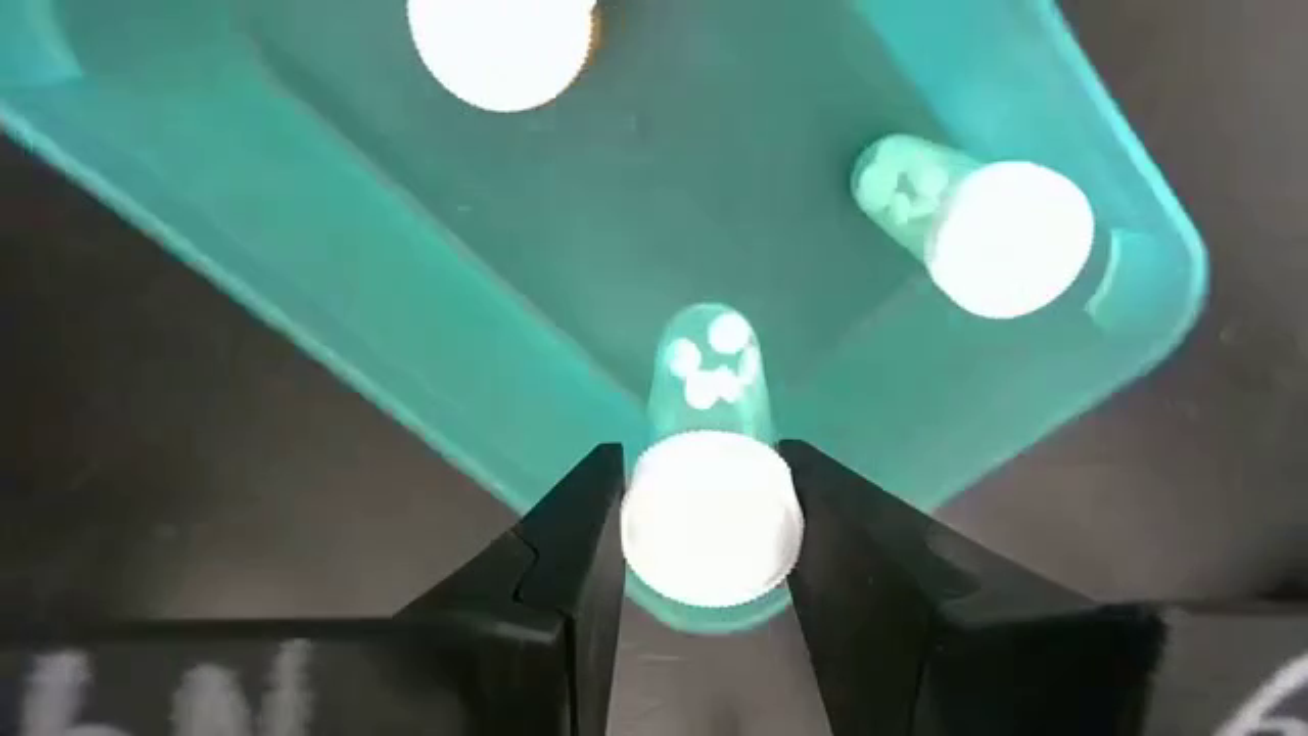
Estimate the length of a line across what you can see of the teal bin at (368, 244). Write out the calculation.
Actual size ≈ 18.3 cm
Opposite edges: (176, 255), (1206, 255)
Apparent size = 1206 - 176 = 1030 px
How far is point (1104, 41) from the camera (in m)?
0.164
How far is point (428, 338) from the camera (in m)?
0.149
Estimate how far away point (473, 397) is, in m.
0.147
